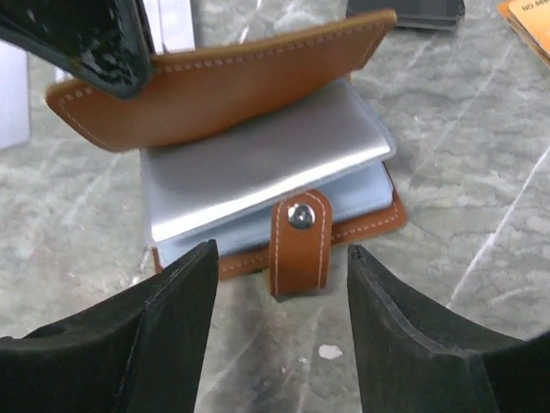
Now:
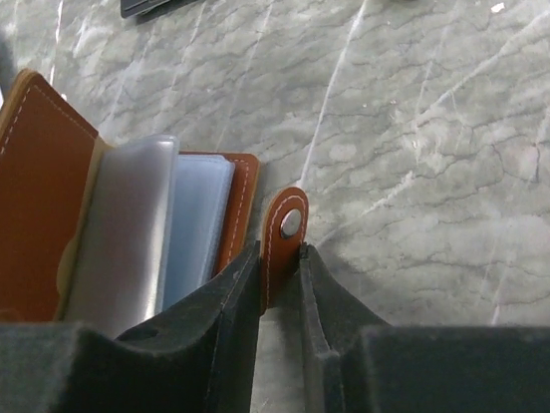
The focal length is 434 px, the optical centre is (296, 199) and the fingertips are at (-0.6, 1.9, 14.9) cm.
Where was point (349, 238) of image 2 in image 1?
[533, 302]
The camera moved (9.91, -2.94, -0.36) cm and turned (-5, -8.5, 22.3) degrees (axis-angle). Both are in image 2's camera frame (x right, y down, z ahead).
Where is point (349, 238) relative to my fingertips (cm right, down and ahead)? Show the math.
Match in image 1: (533, 302)
Lens distortion: small
Without the rotation = (533, 302) rotated by (5, 8.5, -22.3) degrees = (638, 153)
Parallax in x = 638 - 349 = 289 px
Pixels from centre = 638 - 296 = 342 px
Depth = (focal length * move right - pixels from centre * move ahead) / parallax = (434 * 9.91 - 342 * (-0.36)) / 289 = (4300.94 - (-123.12)) / 289 = 4424.06 / 289 = 15.3 cm
Right of the camera = (x - centre x) * depth / focal length = (349 - 296) * 15.3 / 434 = 1.9 cm
Down from the camera = (y - centre y) * depth / focal length = (238 - 199) * 15.3 / 434 = 1.4 cm
From the fingertips = (right, down, depth) - fingertips = (1.9, 1.4, 15.3) - (-0.6, 1.9, 14.9) = (2.5, -0.5, 0.4) cm
Is that point where the fingertips would close? maybe
